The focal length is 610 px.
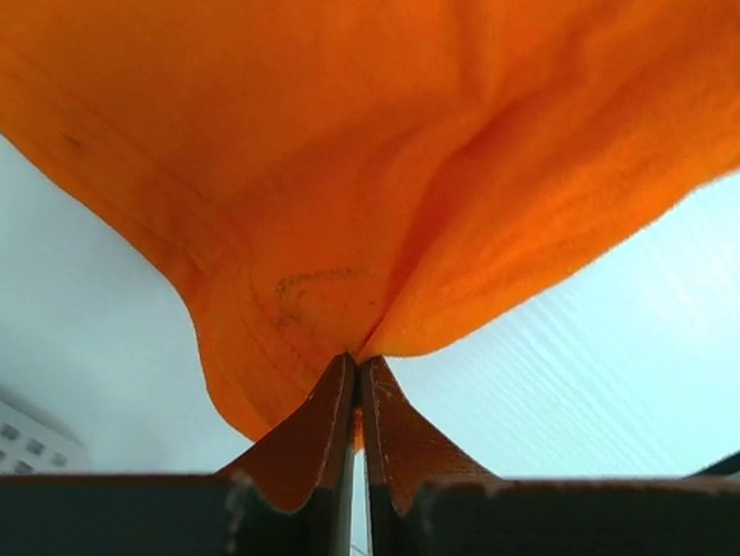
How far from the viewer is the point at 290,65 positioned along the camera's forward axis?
0.576ft

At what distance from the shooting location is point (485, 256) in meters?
0.185

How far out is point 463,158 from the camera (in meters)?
0.184

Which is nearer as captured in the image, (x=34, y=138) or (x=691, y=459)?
(x=34, y=138)

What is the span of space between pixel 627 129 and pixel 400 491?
14.1cm

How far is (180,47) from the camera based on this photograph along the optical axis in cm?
17.4

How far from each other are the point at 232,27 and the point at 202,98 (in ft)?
0.076

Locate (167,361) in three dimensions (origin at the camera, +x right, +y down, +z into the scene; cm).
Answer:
(-7.7, 3.2, 23.0)

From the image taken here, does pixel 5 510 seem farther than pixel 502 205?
No

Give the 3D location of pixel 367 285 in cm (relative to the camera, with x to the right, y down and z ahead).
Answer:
(-0.1, 0.2, 19.2)

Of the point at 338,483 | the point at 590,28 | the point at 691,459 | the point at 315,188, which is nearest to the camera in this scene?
the point at 338,483

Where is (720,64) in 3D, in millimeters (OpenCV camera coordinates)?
(96, -58, 167)

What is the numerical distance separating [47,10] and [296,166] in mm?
81

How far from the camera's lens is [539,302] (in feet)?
0.719

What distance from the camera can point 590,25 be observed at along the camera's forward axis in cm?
16.8

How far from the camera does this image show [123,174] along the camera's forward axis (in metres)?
0.192

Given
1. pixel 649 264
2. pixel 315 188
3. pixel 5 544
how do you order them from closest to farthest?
pixel 5 544 < pixel 315 188 < pixel 649 264

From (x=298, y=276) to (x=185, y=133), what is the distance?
0.183ft

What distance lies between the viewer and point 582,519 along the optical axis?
0.105 feet

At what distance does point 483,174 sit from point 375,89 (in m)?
0.040

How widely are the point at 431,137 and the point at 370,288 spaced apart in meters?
0.050

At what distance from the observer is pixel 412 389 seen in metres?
0.238

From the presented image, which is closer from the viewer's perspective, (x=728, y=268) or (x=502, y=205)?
(x=502, y=205)
